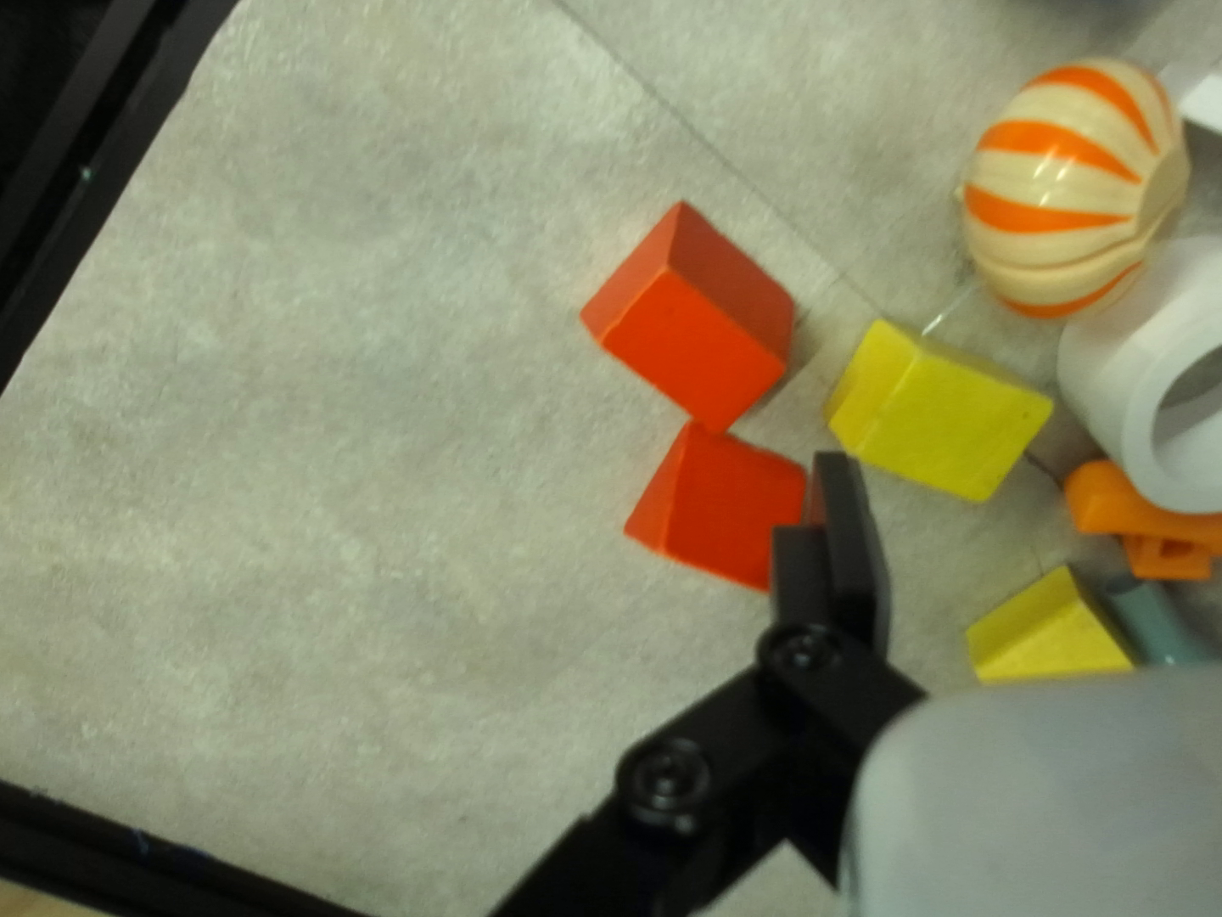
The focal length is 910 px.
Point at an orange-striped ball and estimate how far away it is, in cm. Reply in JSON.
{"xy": [1074, 188], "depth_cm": 18.4}
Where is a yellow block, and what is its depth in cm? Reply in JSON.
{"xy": [940, 407], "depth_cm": 22.2}
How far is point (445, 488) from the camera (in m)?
0.26
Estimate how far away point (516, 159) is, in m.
0.21
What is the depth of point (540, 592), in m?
0.28
